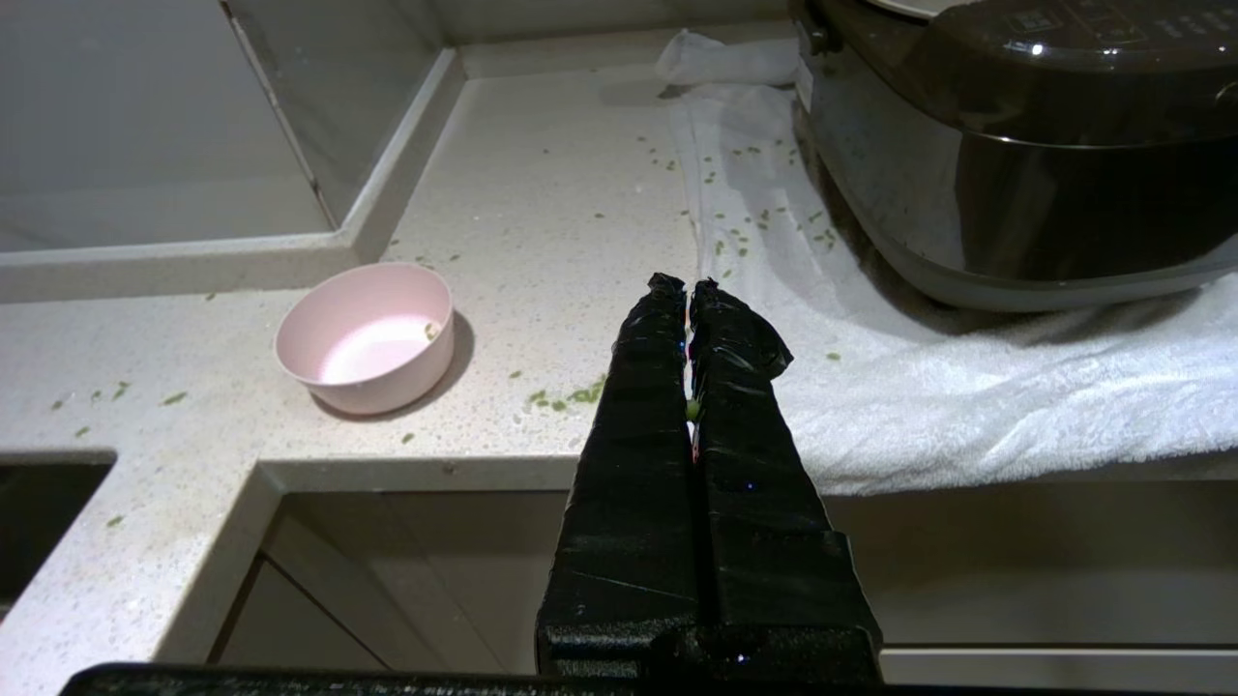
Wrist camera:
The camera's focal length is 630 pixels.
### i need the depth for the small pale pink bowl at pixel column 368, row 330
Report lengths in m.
Estimated at 0.487 m.

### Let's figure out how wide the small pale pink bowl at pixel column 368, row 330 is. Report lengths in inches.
That'd be about 4.8 in.

